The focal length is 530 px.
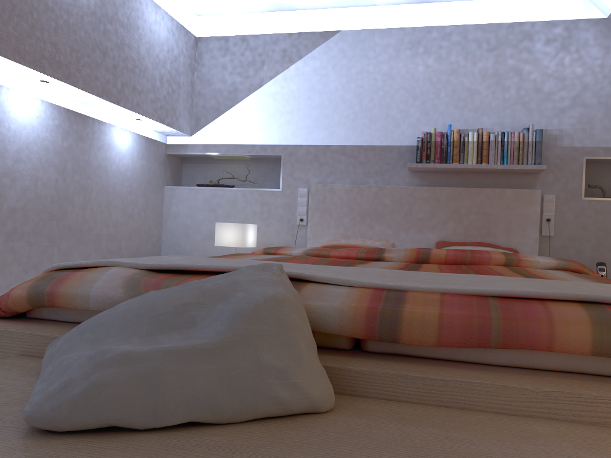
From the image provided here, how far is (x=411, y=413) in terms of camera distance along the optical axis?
922 millimetres

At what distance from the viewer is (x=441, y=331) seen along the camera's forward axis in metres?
1.05

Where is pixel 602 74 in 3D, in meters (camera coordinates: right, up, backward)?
(2.06, 1.07, -3.67)

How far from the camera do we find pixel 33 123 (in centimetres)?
300

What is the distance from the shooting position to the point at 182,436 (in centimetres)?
77

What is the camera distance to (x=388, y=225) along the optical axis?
12.8 ft

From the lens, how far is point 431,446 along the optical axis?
2.56ft

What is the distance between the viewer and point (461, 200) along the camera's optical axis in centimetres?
378

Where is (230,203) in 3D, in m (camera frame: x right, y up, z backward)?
(-0.62, 0.21, -4.32)

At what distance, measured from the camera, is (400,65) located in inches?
158

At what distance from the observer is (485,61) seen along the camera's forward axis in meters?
3.86

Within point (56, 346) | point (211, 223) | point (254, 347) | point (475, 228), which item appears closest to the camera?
point (254, 347)

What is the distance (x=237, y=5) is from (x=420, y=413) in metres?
3.93

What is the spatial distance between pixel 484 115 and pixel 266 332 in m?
3.39

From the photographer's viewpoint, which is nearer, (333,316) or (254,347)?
(254,347)

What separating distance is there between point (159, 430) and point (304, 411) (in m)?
0.23

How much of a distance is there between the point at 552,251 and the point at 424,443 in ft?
10.9

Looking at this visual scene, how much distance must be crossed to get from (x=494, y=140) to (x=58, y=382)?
11.1 feet

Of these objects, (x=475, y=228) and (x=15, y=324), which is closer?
(x=15, y=324)

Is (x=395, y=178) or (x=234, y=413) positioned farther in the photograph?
(x=395, y=178)

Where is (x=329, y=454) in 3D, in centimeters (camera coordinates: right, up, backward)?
(3, -31, -73)

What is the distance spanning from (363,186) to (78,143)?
1.98m

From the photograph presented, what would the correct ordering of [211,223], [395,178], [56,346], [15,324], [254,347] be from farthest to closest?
[211,223] > [395,178] > [15,324] > [56,346] > [254,347]
